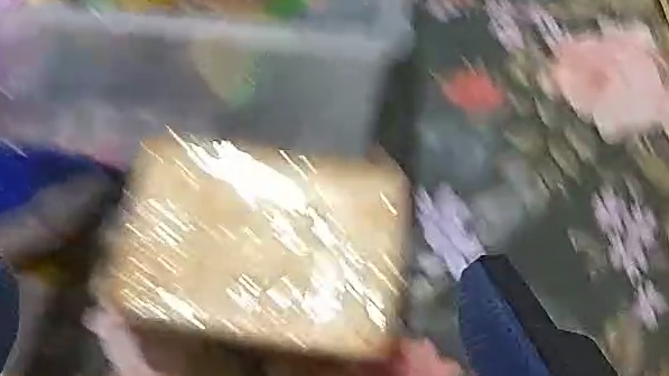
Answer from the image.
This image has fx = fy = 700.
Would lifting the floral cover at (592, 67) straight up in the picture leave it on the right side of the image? Yes.
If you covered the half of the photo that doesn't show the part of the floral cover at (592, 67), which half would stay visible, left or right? Right.
